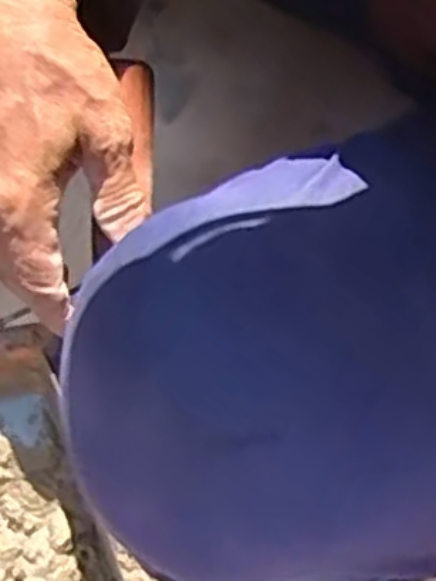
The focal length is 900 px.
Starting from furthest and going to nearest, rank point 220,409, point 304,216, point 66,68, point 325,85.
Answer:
point 325,85 → point 66,68 → point 304,216 → point 220,409

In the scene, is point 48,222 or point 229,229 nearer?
point 229,229

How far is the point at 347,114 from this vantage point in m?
0.734

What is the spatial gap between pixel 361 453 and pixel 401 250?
0.056m

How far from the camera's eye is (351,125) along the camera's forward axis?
0.731m

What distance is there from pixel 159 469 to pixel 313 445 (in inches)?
1.50

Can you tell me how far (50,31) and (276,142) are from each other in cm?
40.4

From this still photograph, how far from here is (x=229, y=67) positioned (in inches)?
29.43

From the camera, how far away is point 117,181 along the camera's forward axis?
1.278ft

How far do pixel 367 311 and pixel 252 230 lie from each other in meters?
0.036

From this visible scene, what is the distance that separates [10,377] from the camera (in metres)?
0.476

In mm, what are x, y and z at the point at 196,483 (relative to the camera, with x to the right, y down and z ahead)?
(-5, 46, 224)

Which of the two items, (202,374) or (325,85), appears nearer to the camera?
(202,374)

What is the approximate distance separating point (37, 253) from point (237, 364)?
18.8 cm

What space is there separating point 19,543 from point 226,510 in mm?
288

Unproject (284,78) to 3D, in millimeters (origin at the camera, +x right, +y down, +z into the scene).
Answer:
(55, -176, 735)

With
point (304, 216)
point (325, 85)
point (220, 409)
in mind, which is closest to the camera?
point (220, 409)

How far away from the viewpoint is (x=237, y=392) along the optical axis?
0.219 meters

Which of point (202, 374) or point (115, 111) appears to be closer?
point (202, 374)

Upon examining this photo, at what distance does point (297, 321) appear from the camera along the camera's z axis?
222 mm

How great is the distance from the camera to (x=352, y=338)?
222 mm

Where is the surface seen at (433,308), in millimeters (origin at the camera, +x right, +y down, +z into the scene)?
(55, 5, 231)

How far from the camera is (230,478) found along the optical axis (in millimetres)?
222
